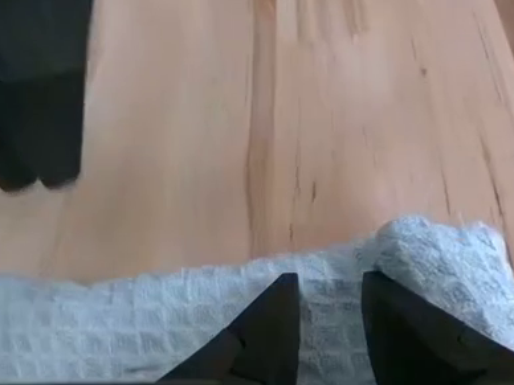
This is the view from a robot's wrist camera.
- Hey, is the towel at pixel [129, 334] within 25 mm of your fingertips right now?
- No.
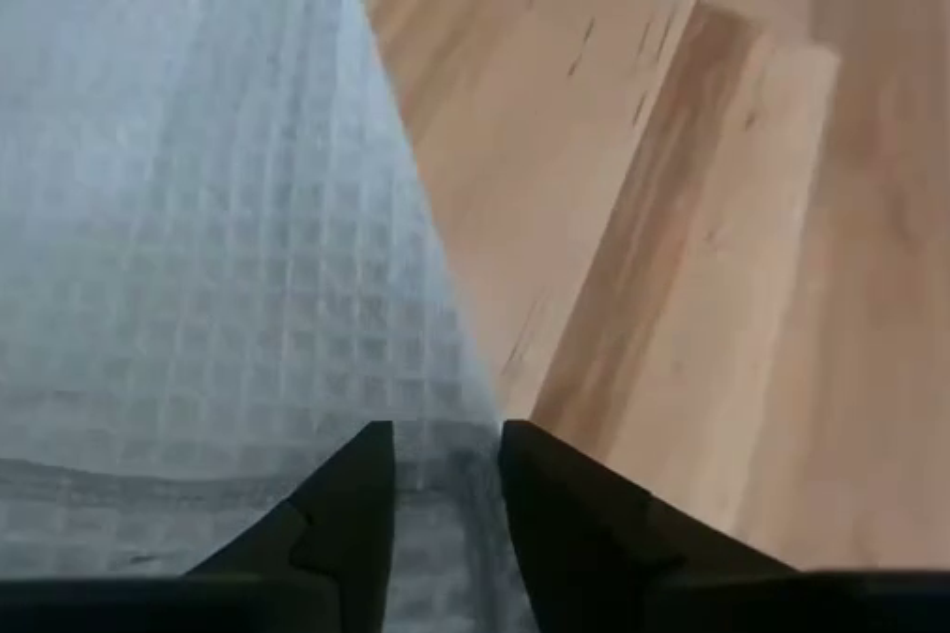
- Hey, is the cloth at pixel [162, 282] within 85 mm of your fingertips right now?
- Yes.
